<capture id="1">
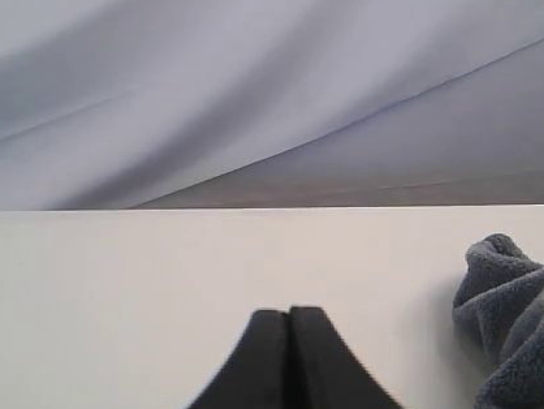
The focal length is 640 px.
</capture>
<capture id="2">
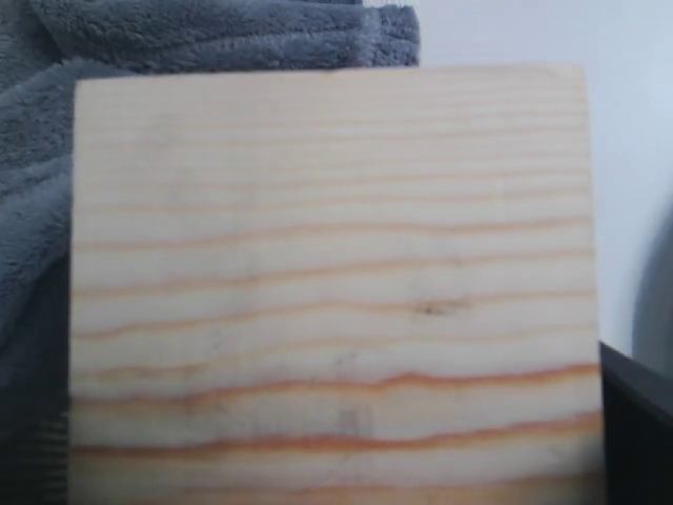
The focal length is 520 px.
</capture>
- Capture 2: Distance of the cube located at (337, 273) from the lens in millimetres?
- Around 66 millimeters
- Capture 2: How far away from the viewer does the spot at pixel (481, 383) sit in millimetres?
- Around 65 millimeters
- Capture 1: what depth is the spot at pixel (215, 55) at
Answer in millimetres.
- Around 1009 millimeters
